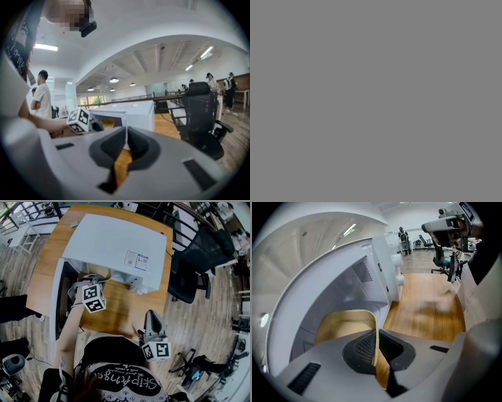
- Camera-to-pixel (350,321) range? Answer in centimetres. Tell me briefly.
- Somewhere near 14.5 centimeters.
- Camera-to-pixel (424,255) range? Answer in centimetres. Tell me briefly.
- Somewhere near 208.7 centimeters.
- Camera-to-shallow tan container @ (346,325) range? Answer in centimetres. Tell me briefly.
- Somewhere near 14.2 centimeters.
- Camera-to-pixel (379,255) range? Answer in centimetres. Tell me briefly.
- Somewhere near 12.9 centimeters.
- Camera-to-pixel (394,316) range? Answer in centimetres. Tell me briefly.
- Somewhere near 22.9 centimeters.
- Camera-to-pixel (419,275) range? Answer in centimetres. Tell me briefly.
- Somewhere near 31.5 centimeters.
